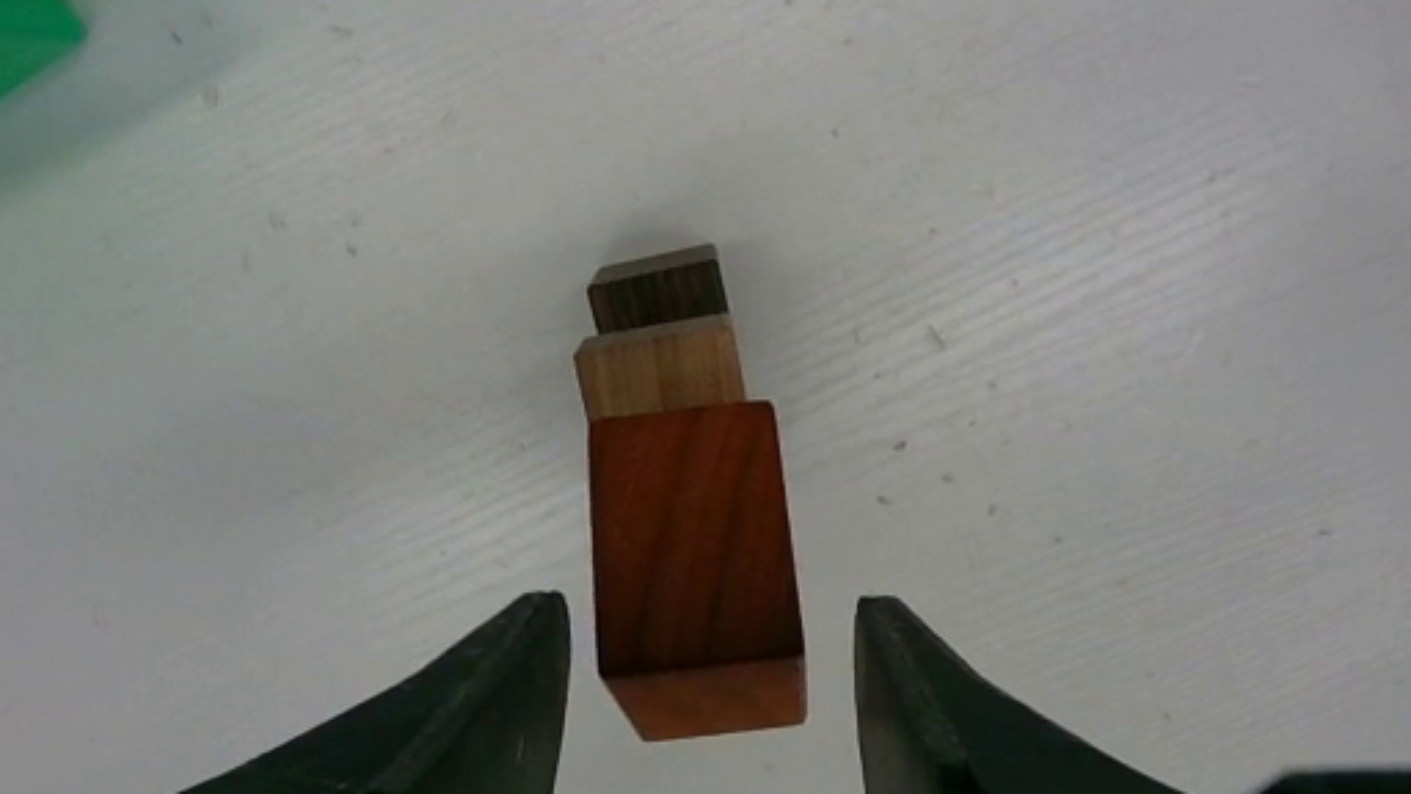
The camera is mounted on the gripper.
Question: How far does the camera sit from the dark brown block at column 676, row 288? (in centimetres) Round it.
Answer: Close to 24 centimetres.

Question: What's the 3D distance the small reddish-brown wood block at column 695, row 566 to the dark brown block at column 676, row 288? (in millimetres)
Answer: Close to 105 millimetres.

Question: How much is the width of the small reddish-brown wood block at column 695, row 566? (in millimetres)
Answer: I'd say 27 millimetres.

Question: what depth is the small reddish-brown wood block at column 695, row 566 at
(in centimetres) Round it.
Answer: It's roughly 15 centimetres from the lens.

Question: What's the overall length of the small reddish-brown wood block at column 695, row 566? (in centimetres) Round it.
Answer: 5 centimetres or so.

